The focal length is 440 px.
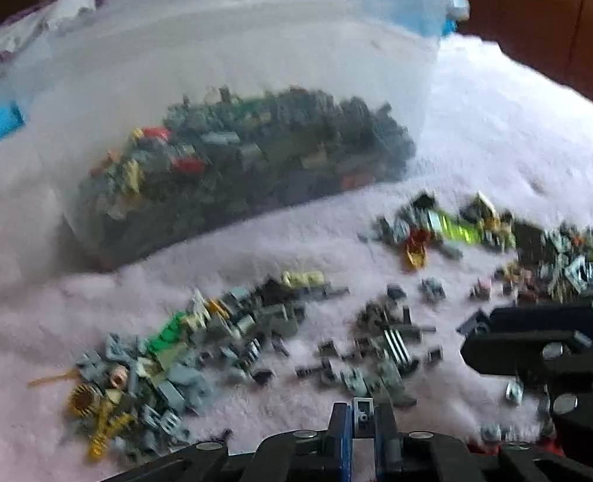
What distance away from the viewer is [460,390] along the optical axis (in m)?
0.18

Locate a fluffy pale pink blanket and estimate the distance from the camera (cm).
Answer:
(532, 130), 37.6 cm

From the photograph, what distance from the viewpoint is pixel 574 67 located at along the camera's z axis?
3.854ft

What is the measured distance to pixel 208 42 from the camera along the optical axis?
201mm

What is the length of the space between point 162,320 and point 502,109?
1.263ft

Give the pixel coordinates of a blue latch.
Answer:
[0,121]

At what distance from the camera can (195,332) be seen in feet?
0.71

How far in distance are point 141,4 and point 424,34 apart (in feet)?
0.75

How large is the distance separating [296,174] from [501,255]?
0.454 feet

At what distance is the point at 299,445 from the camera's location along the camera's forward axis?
98 mm

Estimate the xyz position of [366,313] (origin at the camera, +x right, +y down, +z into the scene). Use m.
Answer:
(0.035, 0.036, 0.217)

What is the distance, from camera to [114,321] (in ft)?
0.74

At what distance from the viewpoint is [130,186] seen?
9.44 inches

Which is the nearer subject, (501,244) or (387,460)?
(387,460)

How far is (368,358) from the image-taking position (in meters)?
0.20

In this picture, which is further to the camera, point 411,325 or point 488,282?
point 488,282

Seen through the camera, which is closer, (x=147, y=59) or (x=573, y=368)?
(x=573, y=368)

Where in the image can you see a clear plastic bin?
[250,54]

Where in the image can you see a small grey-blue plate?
(363, 415)

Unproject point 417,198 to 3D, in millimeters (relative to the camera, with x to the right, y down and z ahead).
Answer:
(79, -29, 283)

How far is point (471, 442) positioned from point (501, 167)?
241 millimetres
